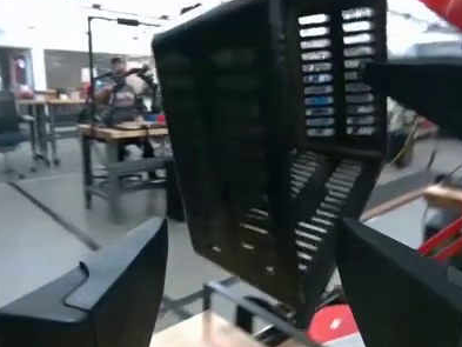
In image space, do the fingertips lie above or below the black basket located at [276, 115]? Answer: below
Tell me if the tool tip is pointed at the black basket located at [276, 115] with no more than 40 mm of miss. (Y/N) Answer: Y
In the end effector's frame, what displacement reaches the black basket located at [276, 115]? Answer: right 10 mm, up 25 mm, forward 47 mm
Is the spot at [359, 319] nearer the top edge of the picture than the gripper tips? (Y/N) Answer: N
